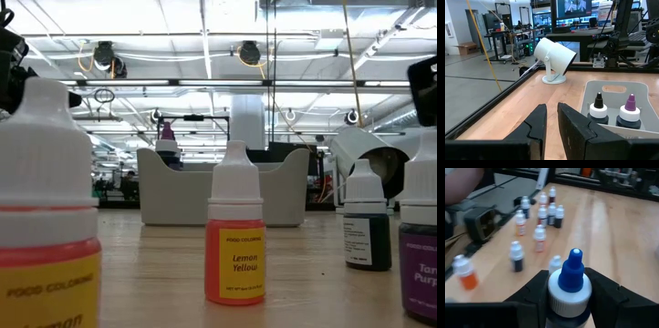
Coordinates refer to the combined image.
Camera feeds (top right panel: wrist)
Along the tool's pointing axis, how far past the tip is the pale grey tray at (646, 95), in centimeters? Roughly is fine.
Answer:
approximately 21 centimeters
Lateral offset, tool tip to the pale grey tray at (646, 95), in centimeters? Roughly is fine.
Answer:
24 centimeters to the right
